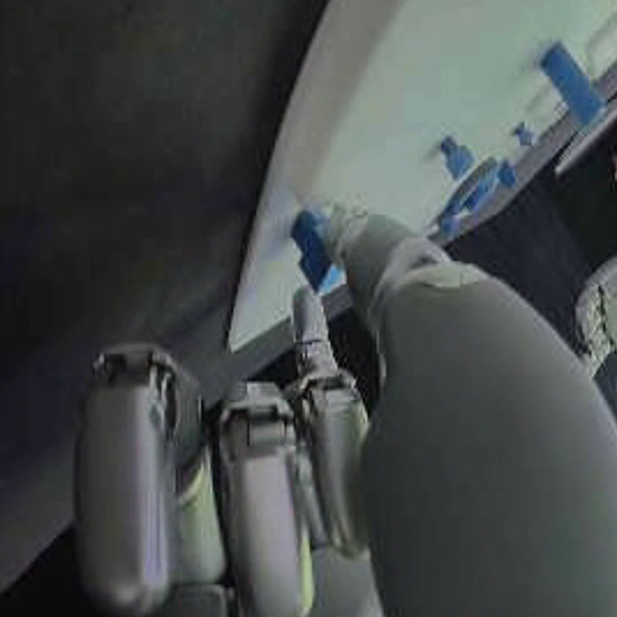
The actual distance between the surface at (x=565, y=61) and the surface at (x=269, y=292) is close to 179 mm.
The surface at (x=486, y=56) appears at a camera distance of 88 mm.
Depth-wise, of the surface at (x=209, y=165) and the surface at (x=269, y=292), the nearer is the surface at (x=209, y=165).
